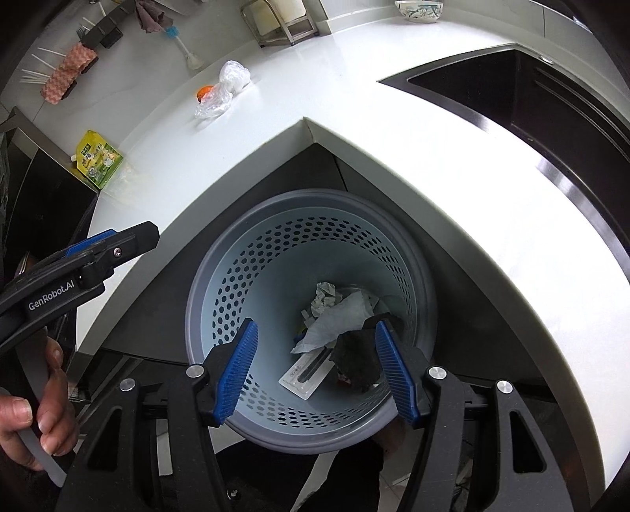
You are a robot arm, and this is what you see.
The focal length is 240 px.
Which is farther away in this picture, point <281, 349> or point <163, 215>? Measured from the camera, the farther of point <281, 349> and point <163, 215> is point <281, 349>.
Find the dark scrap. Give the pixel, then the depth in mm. <356, 355>, 299 millimeters
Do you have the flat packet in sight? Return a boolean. true
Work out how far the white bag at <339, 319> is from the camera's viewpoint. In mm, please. The white bag at <339, 319> lies at roughly 381 millimeters from the camera.
